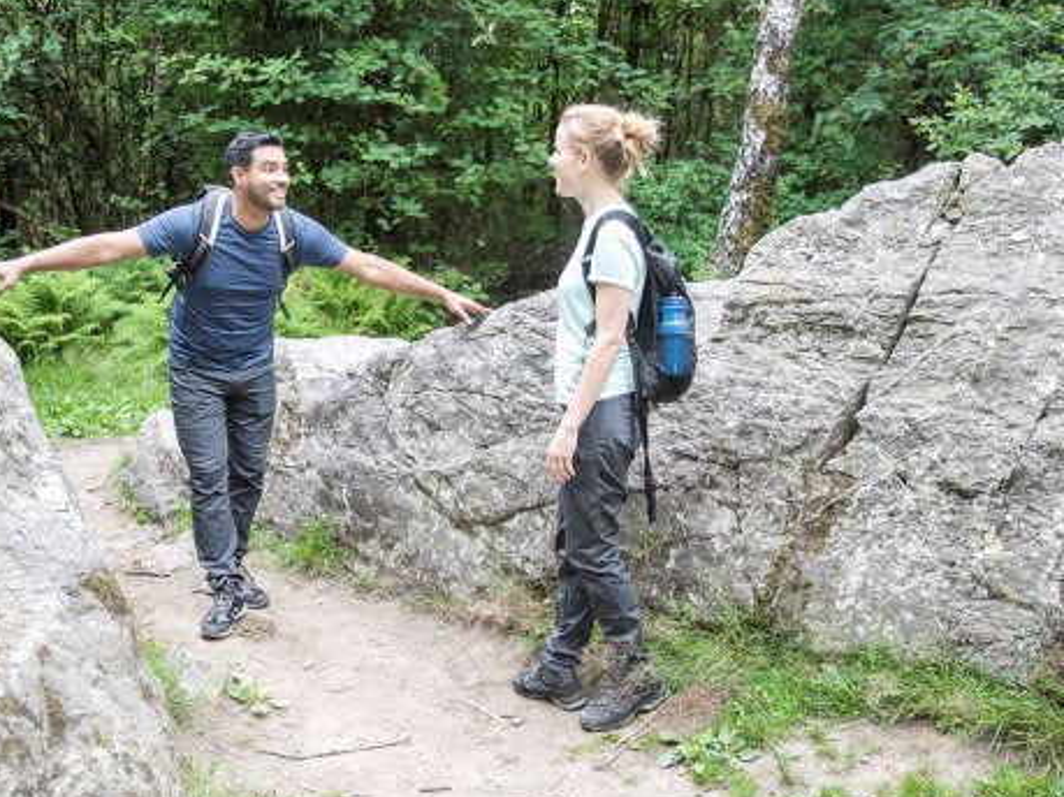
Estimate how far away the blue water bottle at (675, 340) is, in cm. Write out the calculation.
Edge pixels: (675, 294), (675, 377)
Real span: about 34.2 cm
Span in the image = 377 - 294 = 83 px
Focal length: about 1100 px
Distance from the camera = focal length * real span / span in the image = 1100 * 34.2 / 83 = 453.3 cm
